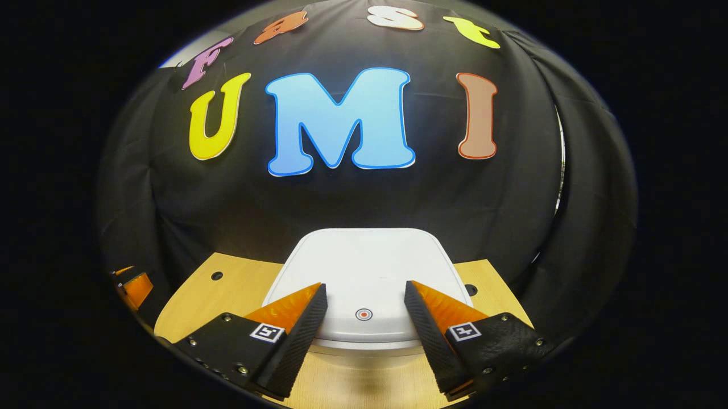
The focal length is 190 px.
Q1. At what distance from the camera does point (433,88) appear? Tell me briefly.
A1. Seen from the camera, point (433,88) lies at a depth of 32.3 cm.

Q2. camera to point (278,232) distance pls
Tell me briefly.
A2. Point (278,232) is at a depth of 49.2 cm.

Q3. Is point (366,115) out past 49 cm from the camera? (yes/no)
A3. no

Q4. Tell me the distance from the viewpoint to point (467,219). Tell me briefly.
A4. From the lens, point (467,219) is about 47.8 cm away.

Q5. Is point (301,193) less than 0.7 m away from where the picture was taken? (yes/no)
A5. yes

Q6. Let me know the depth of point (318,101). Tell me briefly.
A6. Point (318,101) appears at a camera distance of 33.0 cm.

